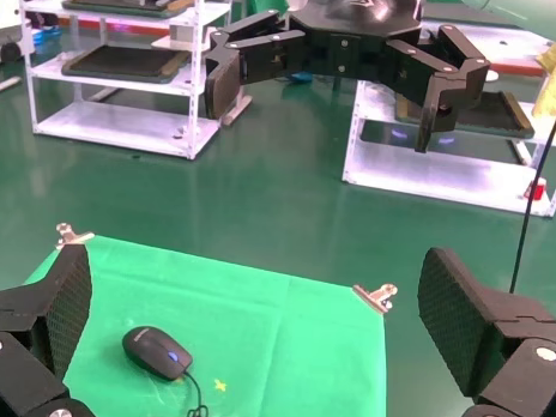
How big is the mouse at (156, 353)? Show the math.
Actual size ≈ 10.0 cm
Edges: (129, 331), (182, 373)
Apparent size = √((182 − 129)² + (373 − 331)²) = 68 px
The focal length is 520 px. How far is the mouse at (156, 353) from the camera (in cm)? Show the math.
Distance = focal length × actual size ÷ apparent size = 520 × 10.0 ÷ 68 = 76.5 cm
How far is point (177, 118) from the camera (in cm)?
290.3
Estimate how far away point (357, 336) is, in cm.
82.5
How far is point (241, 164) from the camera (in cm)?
254.3
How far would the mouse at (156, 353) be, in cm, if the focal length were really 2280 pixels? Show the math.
Distance = focal length × actual size ÷ apparent size = 2280 × 10.0 ÷ 68 = 335.3 cm
